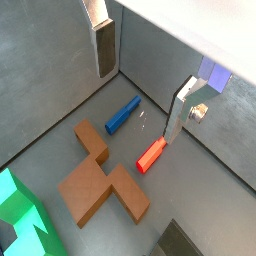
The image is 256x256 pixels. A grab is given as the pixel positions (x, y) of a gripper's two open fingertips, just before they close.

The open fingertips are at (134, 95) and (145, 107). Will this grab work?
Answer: No

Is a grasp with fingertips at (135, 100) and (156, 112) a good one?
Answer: No

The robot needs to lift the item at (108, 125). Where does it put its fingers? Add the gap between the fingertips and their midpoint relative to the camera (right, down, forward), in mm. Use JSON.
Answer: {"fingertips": [[117, 104], [131, 131]], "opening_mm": 68, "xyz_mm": [-1, -21, 360]}

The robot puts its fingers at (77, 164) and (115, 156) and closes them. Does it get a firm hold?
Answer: Yes

